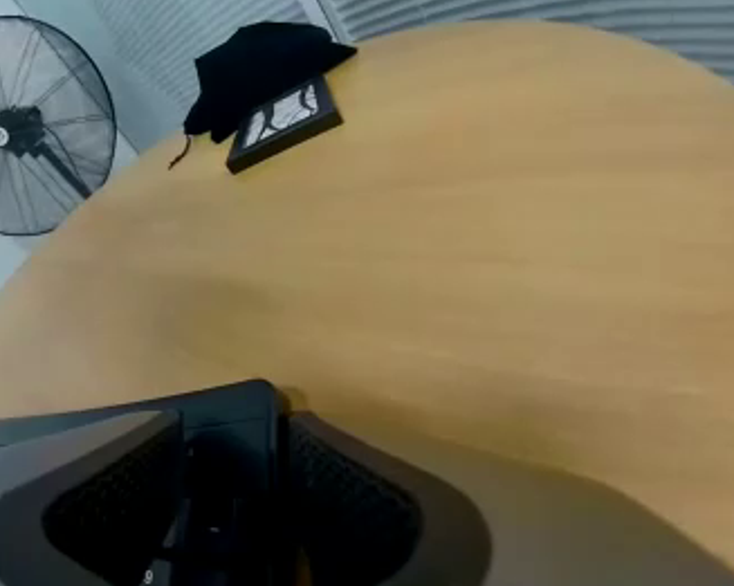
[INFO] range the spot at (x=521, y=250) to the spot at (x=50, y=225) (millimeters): 1319
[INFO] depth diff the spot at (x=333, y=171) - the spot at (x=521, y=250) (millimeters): 84
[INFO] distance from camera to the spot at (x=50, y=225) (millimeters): 807
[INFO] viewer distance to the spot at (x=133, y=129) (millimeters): 980
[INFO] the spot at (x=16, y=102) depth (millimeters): 573
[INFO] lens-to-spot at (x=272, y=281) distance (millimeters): 170
